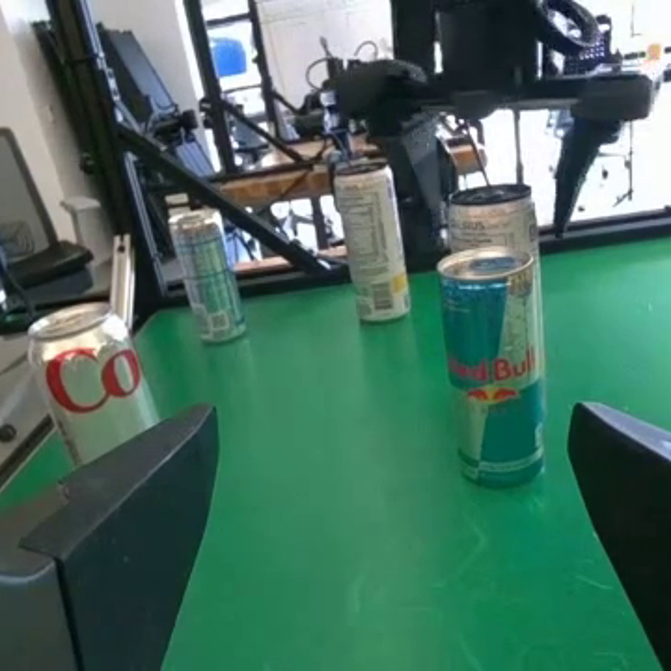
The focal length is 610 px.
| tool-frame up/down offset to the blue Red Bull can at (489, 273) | down 0.027 metres |
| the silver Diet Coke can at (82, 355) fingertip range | 0.320 metres |
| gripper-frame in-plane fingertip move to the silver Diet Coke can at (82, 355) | left 0.177 metres, down 0.088 metres |
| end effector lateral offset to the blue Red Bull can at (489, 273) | right 0.062 metres |
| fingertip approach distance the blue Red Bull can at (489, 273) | 0.215 metres |
